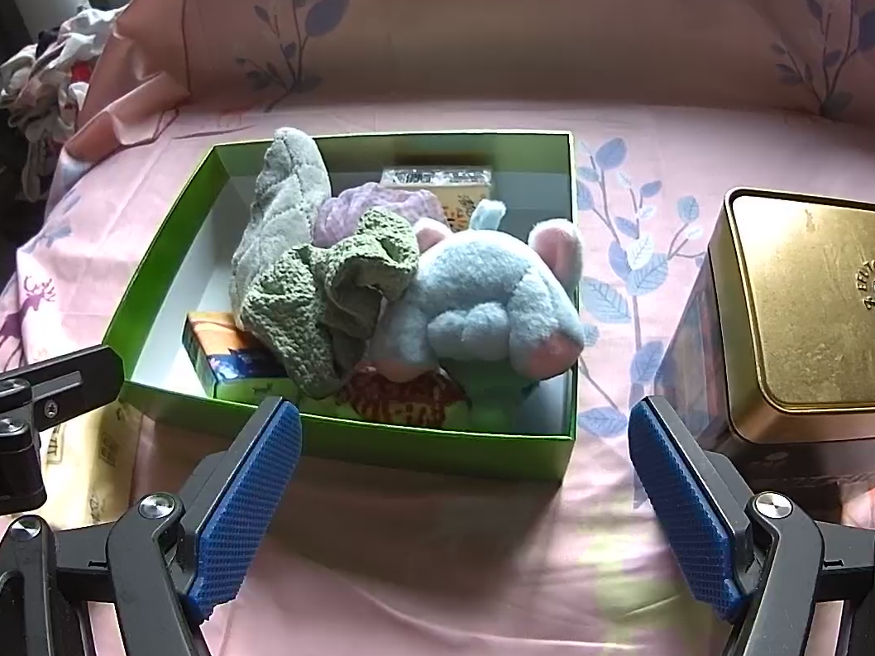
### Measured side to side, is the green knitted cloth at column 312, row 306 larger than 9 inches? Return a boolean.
false

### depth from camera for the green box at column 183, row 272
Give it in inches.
13.1 inches

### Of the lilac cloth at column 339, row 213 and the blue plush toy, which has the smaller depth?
the blue plush toy

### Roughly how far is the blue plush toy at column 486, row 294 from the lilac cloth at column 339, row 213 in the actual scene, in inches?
4.8 inches

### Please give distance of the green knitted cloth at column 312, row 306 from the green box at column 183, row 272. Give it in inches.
6.6 inches

